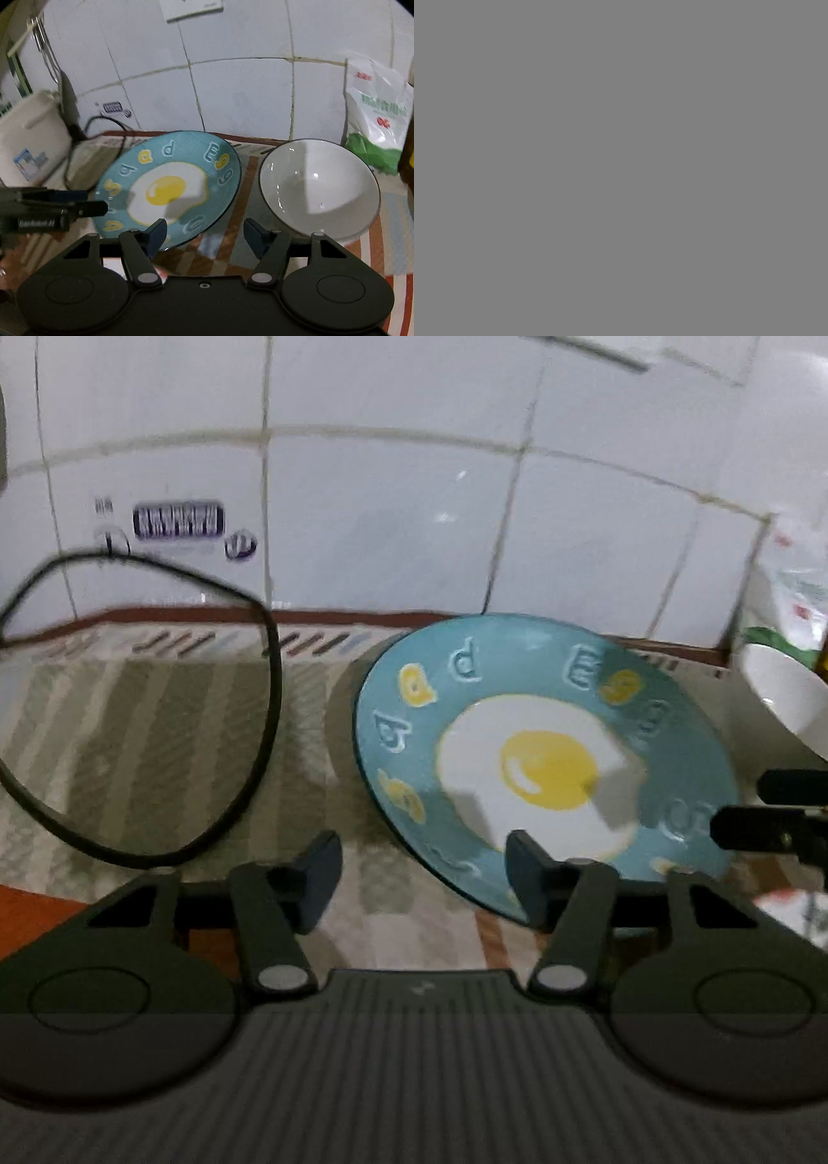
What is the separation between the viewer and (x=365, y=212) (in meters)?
0.118

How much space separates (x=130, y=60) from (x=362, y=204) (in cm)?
38.6

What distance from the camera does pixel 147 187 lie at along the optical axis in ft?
0.861

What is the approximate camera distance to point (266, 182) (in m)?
0.166

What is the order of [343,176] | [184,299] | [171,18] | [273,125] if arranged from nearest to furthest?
[184,299], [343,176], [171,18], [273,125]

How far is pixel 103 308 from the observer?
0.039 meters

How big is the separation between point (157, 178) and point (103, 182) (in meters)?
0.081

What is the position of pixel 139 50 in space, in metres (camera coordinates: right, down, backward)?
(-0.108, -0.214, -0.255)

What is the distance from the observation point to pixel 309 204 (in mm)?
193

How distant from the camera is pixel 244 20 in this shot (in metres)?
0.179

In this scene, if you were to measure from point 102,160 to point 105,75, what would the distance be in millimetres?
176

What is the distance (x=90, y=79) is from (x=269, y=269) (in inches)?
18.11

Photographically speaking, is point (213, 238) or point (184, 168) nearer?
point (213, 238)

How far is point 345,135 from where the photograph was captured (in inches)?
9.18

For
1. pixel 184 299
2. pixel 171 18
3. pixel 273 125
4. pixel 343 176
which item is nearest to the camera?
pixel 184 299

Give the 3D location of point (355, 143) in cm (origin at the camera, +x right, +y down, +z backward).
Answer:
(20.3, -4.8, -19.8)

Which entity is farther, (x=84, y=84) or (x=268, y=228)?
(x=84, y=84)

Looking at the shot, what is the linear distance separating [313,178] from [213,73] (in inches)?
7.84

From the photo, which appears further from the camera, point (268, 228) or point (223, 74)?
point (223, 74)

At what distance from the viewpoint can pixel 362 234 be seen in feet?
0.328

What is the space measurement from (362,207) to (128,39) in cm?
39.1

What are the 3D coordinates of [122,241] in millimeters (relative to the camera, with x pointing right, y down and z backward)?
(-38, 29, -81)

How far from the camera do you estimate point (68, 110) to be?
0.424 metres
